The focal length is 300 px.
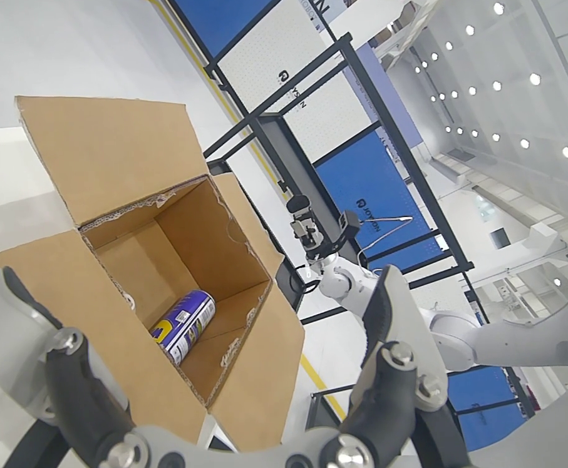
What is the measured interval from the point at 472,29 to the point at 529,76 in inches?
43.18

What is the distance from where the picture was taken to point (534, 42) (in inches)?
166.44

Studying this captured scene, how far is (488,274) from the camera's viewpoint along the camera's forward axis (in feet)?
16.396

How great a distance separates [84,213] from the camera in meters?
0.264

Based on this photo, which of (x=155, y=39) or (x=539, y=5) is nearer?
(x=155, y=39)

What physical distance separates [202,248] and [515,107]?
6162mm

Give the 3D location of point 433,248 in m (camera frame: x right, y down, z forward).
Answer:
(1.530, 0.151, 3.323)

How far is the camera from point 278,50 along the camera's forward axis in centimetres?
287.6

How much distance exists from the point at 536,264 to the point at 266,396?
226.69 inches

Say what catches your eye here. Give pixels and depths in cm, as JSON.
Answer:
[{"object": "can", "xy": [183, 325], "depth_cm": 43.4}, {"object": "box", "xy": [123, 170], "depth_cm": 32.6}]

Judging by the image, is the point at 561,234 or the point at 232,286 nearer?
the point at 232,286

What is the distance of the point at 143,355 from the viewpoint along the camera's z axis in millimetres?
252

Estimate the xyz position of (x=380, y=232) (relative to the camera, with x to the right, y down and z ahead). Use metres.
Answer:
(0.977, -0.011, 3.250)

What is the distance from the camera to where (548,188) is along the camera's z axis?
5.189 m

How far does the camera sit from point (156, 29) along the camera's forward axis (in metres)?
2.548

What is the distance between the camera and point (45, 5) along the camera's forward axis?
4.886 feet

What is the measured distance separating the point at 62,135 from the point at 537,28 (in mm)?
5680

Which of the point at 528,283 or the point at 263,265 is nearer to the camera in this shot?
the point at 263,265
